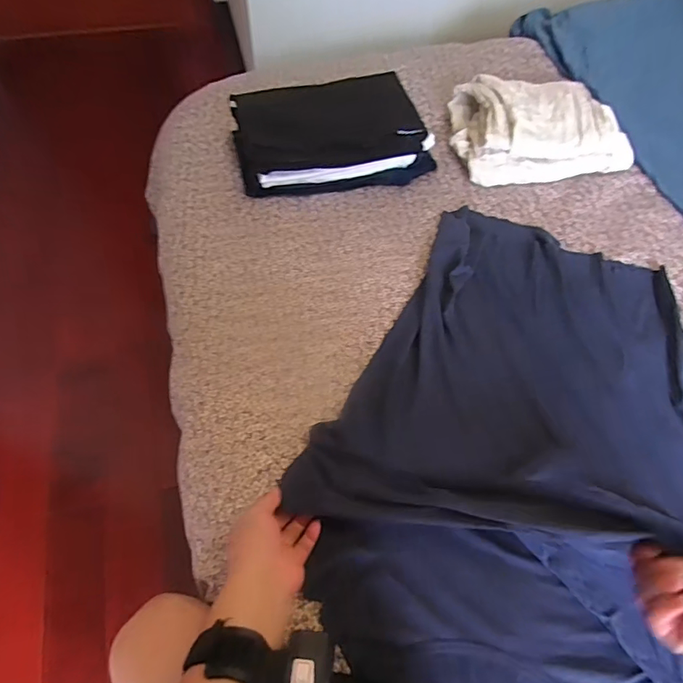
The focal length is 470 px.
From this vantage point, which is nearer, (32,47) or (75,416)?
(75,416)

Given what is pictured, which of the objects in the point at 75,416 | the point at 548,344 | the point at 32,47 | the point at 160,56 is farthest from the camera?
the point at 160,56

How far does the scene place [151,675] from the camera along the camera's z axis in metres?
0.422

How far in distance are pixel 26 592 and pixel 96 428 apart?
1.172ft

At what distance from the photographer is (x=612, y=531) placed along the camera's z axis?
0.398 m

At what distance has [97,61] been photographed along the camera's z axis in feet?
5.795

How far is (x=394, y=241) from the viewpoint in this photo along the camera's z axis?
712mm

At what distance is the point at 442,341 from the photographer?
2.024 ft

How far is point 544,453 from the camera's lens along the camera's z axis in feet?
1.741

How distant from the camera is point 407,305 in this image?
2.137 ft

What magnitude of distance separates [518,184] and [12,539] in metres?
1.202

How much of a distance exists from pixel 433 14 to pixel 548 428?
1960 millimetres

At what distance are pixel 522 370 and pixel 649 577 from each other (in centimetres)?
26.3

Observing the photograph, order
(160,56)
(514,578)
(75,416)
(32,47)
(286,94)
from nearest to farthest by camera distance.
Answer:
(514,578), (286,94), (75,416), (32,47), (160,56)

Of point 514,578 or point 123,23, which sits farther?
point 123,23

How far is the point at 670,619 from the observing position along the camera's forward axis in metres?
0.375

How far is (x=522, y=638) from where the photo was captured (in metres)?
0.453

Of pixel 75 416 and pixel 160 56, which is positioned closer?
pixel 75 416

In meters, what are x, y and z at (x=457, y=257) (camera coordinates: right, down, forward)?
(0.164, -0.118, 0.672)

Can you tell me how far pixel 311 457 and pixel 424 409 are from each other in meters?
0.147

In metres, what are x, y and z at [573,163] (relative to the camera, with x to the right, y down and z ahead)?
(0.377, -0.289, 0.776)

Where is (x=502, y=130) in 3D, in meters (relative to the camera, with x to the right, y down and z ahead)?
(0.256, -0.335, 0.763)

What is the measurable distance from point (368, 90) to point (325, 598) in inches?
28.11
